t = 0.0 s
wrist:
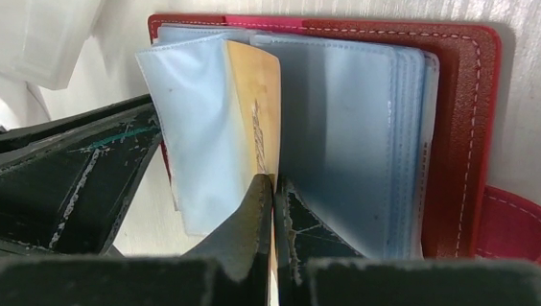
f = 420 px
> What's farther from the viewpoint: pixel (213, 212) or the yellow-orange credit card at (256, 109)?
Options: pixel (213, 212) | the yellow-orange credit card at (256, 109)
pixel (213, 212)
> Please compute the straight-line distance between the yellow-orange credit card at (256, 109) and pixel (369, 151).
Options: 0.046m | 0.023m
0.046m
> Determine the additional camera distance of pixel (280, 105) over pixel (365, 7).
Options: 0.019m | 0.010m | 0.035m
0.035m
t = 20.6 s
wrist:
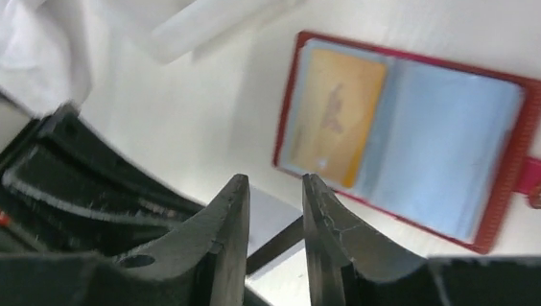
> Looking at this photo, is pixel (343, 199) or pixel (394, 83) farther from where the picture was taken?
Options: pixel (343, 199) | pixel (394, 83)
pixel (343, 199)
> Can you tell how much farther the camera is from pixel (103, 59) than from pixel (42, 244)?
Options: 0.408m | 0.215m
0.215m
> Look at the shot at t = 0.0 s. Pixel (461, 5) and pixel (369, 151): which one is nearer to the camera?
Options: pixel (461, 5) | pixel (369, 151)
pixel (461, 5)
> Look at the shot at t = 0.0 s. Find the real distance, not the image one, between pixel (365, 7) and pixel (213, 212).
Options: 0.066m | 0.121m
0.121m
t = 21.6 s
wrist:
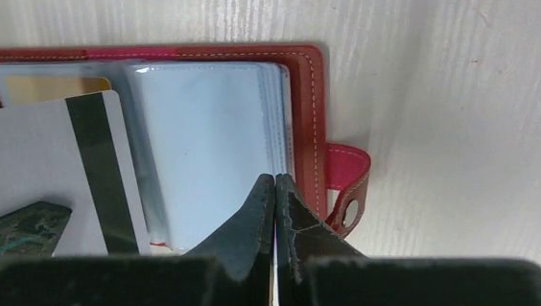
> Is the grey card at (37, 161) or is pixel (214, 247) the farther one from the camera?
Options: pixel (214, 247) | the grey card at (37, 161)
the grey card at (37, 161)
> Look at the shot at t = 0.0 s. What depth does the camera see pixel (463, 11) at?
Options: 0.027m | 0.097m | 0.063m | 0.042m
0.097m
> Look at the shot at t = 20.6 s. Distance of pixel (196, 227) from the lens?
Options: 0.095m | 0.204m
0.095m
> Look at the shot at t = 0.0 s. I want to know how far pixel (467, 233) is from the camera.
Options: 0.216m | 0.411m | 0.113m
0.113m
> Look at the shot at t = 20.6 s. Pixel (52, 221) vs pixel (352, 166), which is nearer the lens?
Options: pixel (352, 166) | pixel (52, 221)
pixel (52, 221)
